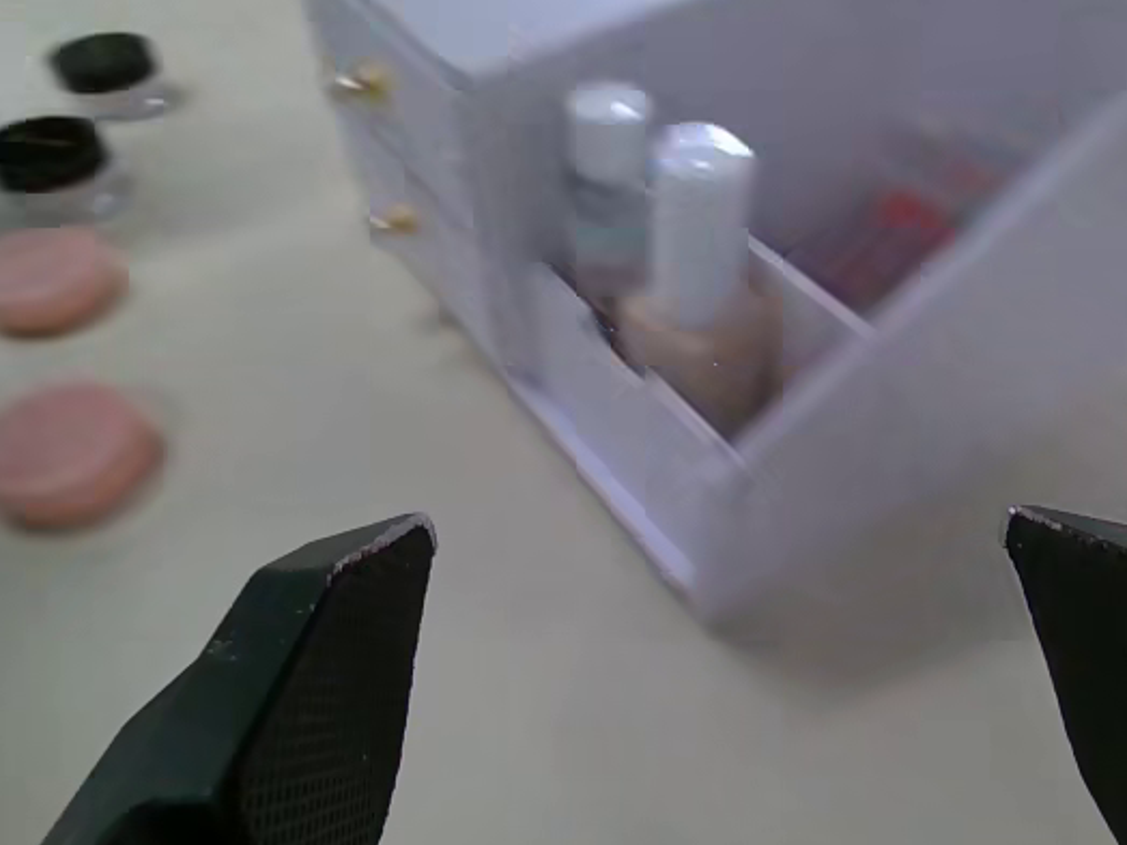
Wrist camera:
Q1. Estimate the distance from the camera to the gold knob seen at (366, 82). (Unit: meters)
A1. 0.287

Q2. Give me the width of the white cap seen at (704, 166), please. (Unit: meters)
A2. 0.023

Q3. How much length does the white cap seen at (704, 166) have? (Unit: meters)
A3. 0.051

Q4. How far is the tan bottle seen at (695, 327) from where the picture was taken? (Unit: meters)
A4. 0.229

